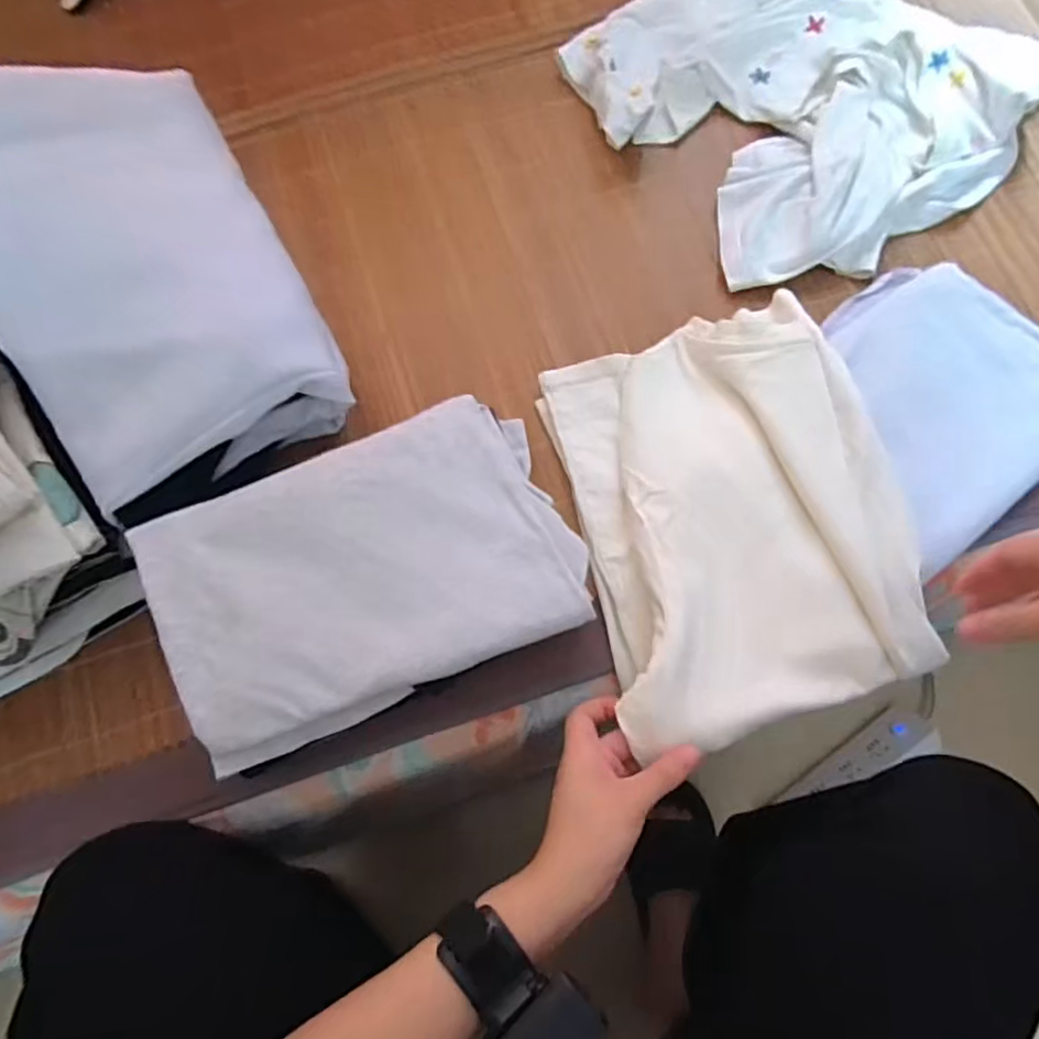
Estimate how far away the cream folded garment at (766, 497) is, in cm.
48.0
